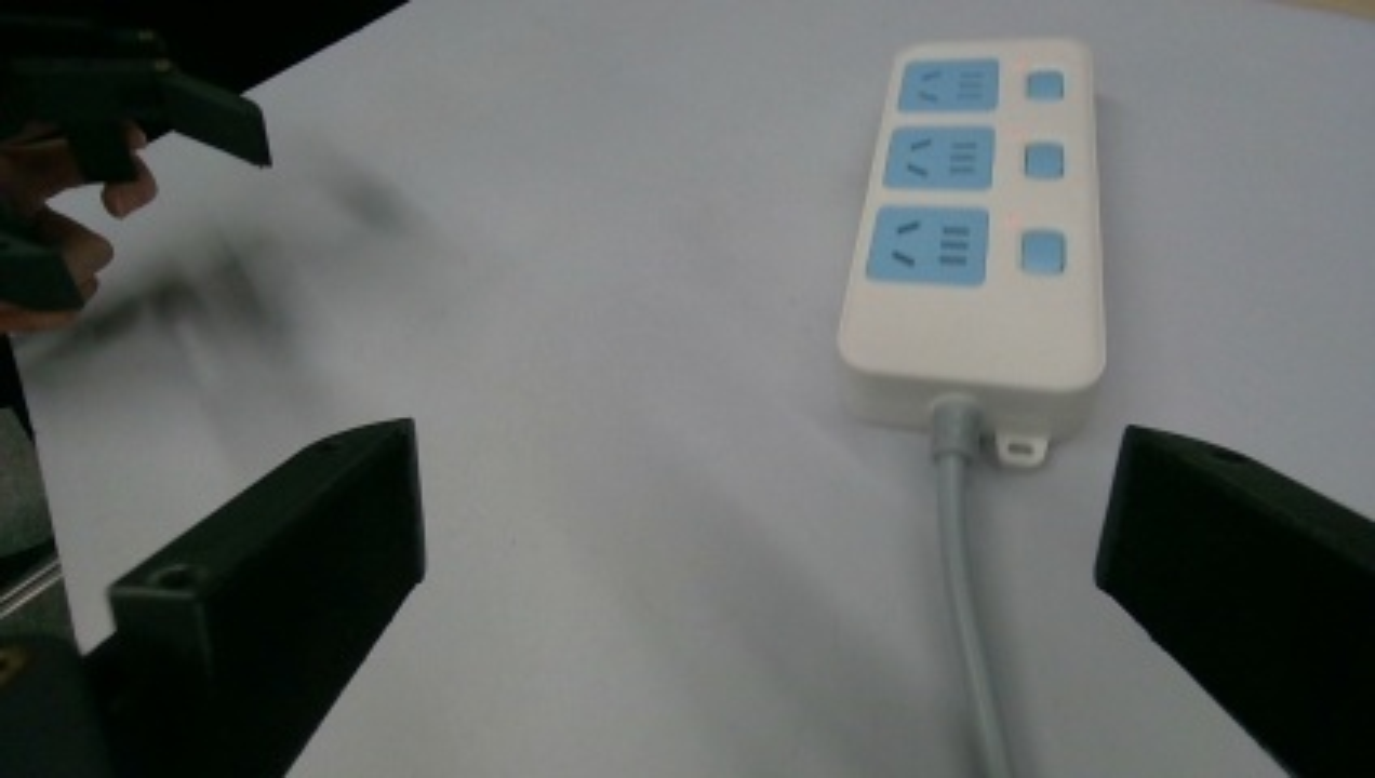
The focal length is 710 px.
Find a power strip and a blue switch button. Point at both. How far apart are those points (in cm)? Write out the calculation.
Power strip: at (971, 319), depth ≈ 19.2 cm
Blue switch button: at (1042, 241), depth ≈ 20.1 cm
Difference in the image plane ≈ 3.3 cm
Depth difference = 20.1 - 19.2 = 0.9 cm
Distance = sqrt(difference in the image plane^2 + depth difference^2) = sqrt(3.3^2 + 0.9^2) = 3.4 cm
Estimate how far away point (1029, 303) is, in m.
0.191
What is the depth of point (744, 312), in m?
0.253
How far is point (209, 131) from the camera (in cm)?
27.5
